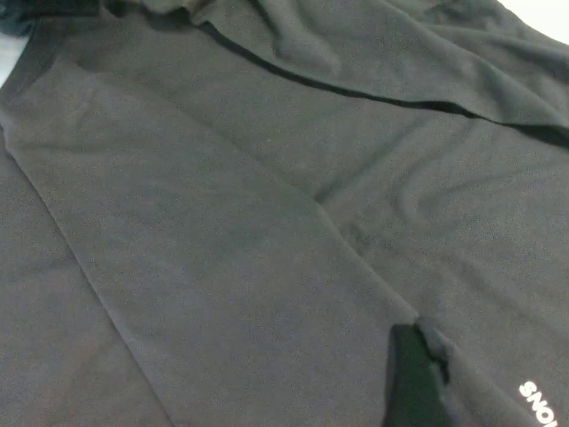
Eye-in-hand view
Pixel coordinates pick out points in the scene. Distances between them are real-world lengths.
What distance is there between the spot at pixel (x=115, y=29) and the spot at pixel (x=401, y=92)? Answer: About 27.5cm.
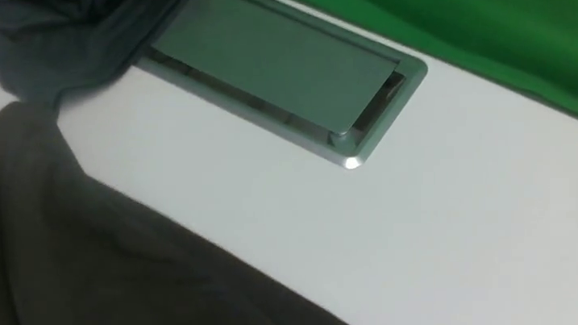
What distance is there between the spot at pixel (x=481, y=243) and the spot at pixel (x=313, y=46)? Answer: About 20.2cm.
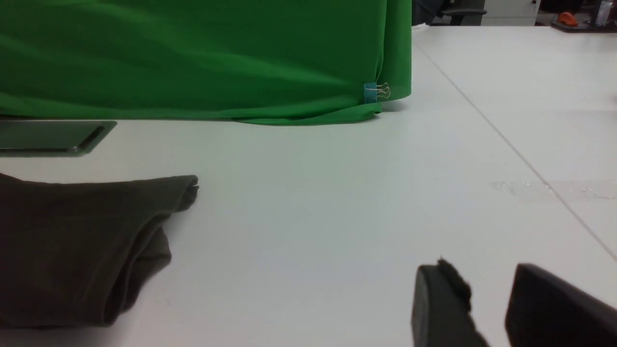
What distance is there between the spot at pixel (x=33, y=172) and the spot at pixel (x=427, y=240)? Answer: About 46.4cm.
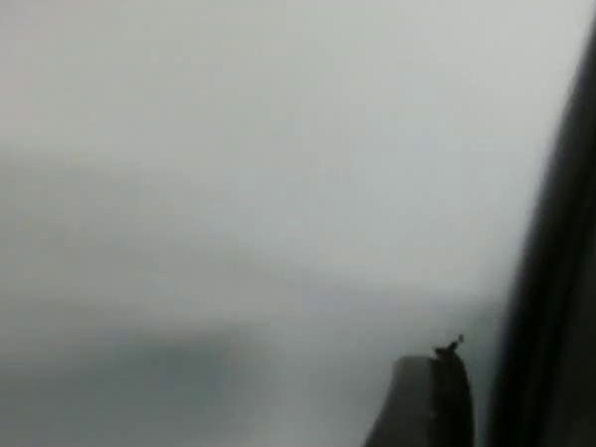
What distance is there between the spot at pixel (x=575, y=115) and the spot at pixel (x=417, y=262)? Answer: About 4.4cm.
